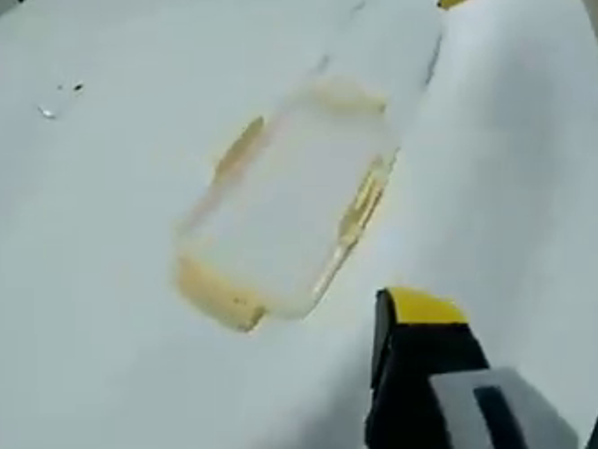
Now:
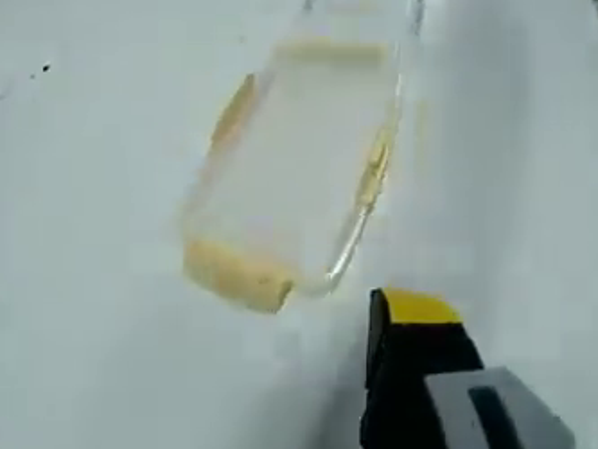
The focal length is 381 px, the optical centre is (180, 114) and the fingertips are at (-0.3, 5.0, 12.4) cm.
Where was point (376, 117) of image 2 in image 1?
[366, 167]
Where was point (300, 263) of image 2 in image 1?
[278, 290]
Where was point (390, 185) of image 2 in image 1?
[372, 230]
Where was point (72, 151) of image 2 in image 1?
[91, 167]
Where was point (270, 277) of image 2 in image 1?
[246, 300]
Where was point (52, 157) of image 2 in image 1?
[72, 169]
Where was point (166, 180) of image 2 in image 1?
[170, 204]
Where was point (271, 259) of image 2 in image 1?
[250, 285]
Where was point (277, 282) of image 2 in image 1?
[251, 307]
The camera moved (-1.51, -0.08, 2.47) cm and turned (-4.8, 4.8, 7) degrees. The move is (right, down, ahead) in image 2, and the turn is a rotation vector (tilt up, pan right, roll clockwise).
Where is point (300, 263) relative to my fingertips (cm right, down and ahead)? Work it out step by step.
Match in image 1: (278, 290)
Lens distortion: significant, but it mostly cancels in the depth
Without the rotation = (278, 290) rotated by (4.8, -4.8, -7) degrees = (260, 239)
Shift in x = 260 - 300 = -40 px
Pixels from centre = 260 - 180 = 80 px
Depth = (focal length * move right - pixels from centre * move ahead) / shift = (381 * (-1.51) - 80 * 2.47) / (-40) = (-575.31 - 197.6) / (-40) = -772.91 / (-40) = 19.3 cm
Right of the camera ≈ 6.7 cm
Down from the camera ≈ 8.3 cm
From the fingertips = (right, down, depth) - fingertips = (6.7, 8.3, 19.3) - (-0.3, 5.0, 12.4) = (7.0, 3.3, 6.9) cm
Would the fingertips close on that exact spot? no
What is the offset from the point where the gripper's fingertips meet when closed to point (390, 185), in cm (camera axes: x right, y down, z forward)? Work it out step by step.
Match in image 1: (372, 230)
Lens distortion: significant, but it mostly cancels in the depth
Without the rotation = (372, 230) rotated by (4.8, -4.8, -7) degrees = (340, 171)
Shift in x = 340 - 390 = -50 px
Pixels from centre = 340 - 180 = 160 px
Depth = (focal length * move right - pixels from centre * move ahead) / shift = (381 * (-1.51) - 160 * 2.47) / (-50) = (-575.31 - 395.2) / (-50) = -970.51 / (-50) = 19.4 cm
Right of the camera ≈ 12.2 cm
Down from the camera ≈ 4.1 cm
From the fingertips = (right, down, depth) - fingertips = (12.2, 4.1, 19.4) - (-0.3, 5.0, 12.4) = (12.5, -0.9, 7.0) cm
Would the fingertips close on that exact spot? no
